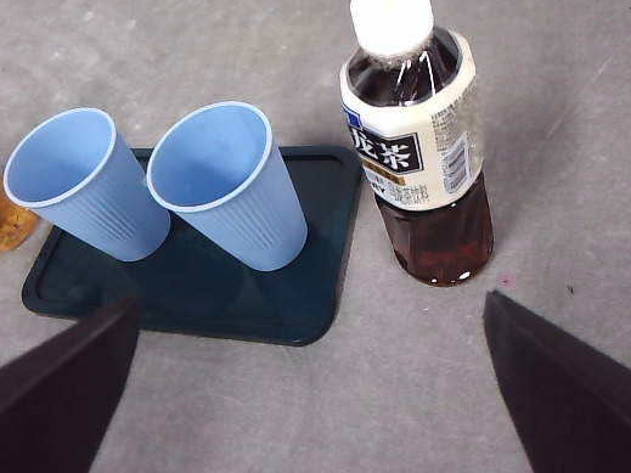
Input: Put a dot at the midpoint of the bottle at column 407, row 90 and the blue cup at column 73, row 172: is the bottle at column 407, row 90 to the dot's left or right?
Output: Right.
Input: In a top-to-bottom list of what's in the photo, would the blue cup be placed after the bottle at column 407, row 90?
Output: Yes.
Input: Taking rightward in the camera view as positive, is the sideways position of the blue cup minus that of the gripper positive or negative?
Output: Negative.
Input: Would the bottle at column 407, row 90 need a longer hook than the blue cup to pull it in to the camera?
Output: No.
